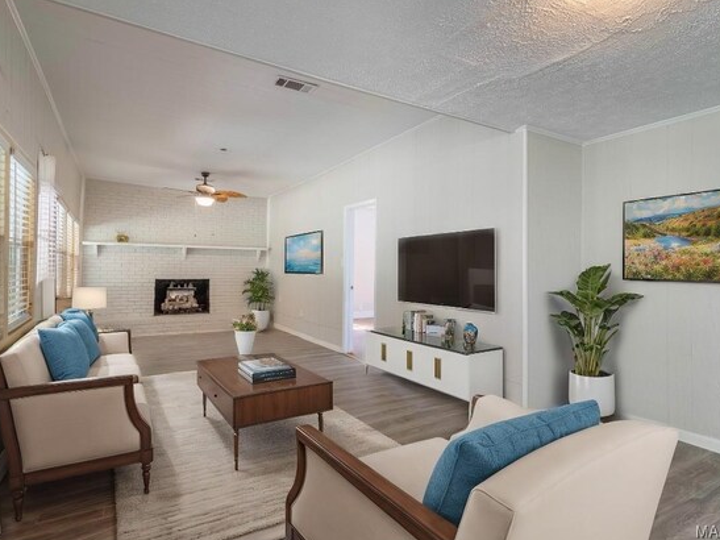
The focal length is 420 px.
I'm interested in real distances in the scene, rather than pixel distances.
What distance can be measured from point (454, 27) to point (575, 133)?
2.10m

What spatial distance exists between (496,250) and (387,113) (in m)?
1.78

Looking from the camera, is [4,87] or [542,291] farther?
[542,291]

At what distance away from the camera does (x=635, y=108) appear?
3.06 meters

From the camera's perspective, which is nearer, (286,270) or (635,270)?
(635,270)

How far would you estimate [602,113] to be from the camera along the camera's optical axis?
125 inches

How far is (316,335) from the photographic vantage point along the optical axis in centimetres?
694

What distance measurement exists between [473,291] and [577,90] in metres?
1.89

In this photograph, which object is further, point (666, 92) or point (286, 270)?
point (286, 270)

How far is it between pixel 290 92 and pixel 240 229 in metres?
5.60

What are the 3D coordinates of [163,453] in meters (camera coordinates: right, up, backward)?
(-1.31, -1.22, -2.78)

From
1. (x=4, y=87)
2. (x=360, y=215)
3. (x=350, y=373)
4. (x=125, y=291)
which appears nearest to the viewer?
(x=4, y=87)

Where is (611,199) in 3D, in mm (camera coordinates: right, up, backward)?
(2214, 621, -3665)

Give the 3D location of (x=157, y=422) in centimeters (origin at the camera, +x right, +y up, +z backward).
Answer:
(-161, -121, -332)

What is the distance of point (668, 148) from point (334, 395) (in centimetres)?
356

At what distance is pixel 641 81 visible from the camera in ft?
8.64

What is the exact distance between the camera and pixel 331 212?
6527 mm

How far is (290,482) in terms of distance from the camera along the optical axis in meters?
2.44

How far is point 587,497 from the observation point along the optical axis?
1091mm

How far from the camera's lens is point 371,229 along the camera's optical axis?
414 inches

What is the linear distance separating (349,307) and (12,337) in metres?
4.00

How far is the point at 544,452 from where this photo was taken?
1.12 metres

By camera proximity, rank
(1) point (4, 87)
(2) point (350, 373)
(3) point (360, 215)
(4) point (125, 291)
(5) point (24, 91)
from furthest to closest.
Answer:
(3) point (360, 215) → (4) point (125, 291) → (2) point (350, 373) → (5) point (24, 91) → (1) point (4, 87)
